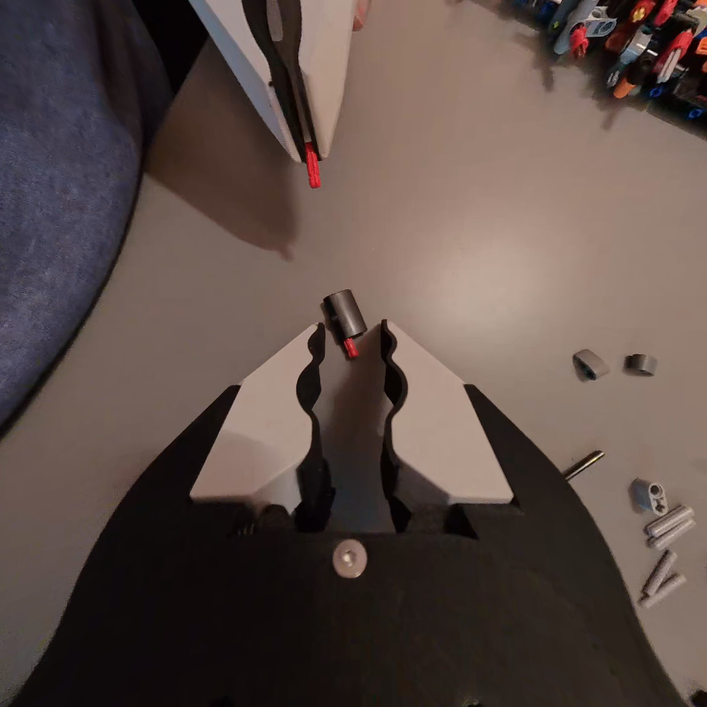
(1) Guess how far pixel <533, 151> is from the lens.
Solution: About 16.5cm from the camera.
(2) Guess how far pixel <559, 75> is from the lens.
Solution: About 16.9cm from the camera.
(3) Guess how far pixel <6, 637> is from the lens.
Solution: About 14.2cm from the camera.
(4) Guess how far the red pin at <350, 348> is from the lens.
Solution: About 14.9cm from the camera.
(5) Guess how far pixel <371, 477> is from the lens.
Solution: About 15.1cm from the camera.
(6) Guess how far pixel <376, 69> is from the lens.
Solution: About 16.9cm from the camera.
